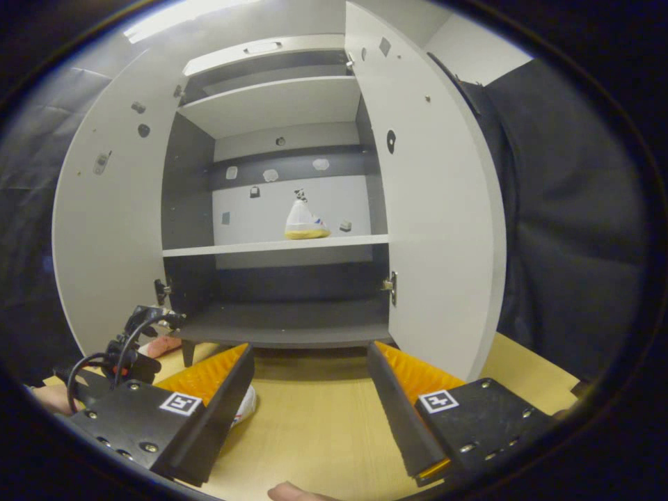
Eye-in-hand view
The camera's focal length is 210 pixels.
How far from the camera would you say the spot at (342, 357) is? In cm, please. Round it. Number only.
41
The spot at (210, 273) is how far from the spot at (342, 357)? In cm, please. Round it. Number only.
45
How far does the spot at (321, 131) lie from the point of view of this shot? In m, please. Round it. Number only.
0.57
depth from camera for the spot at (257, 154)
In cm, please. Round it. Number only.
57
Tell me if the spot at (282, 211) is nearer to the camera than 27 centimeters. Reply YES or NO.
NO.
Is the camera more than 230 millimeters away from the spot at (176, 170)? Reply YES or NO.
YES.
